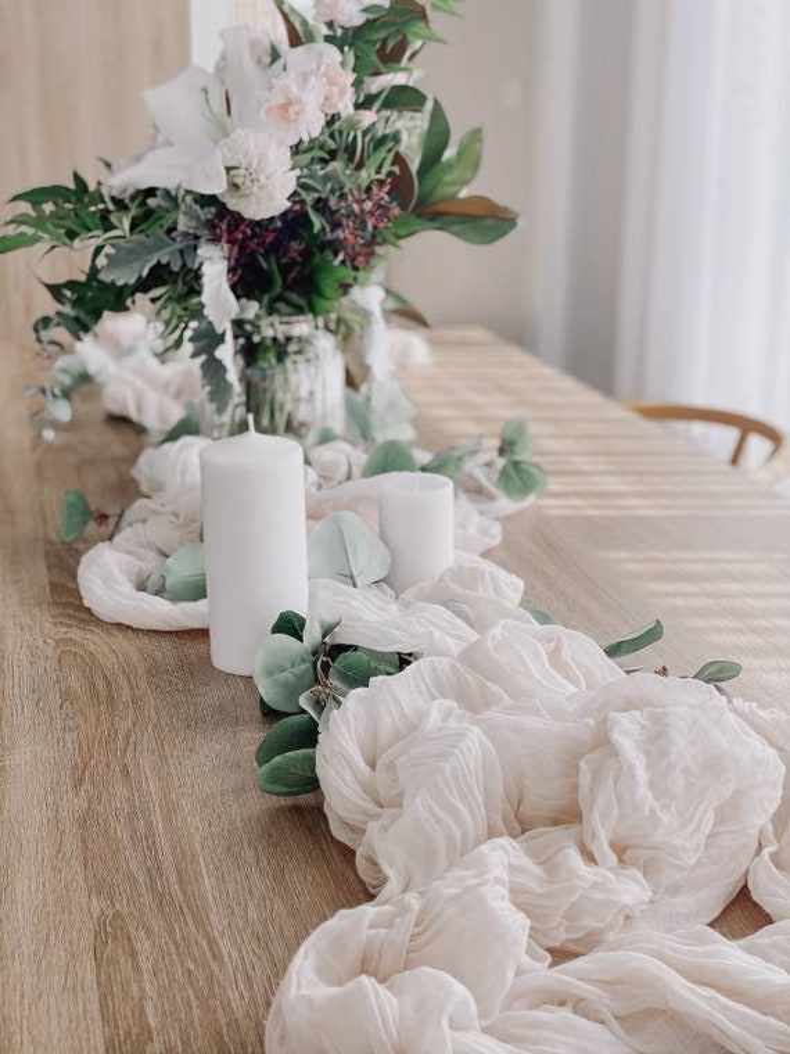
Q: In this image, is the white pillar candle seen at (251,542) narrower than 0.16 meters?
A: yes
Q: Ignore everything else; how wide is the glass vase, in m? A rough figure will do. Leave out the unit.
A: 0.1
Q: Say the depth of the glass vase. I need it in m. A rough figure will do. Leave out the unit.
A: 1.6
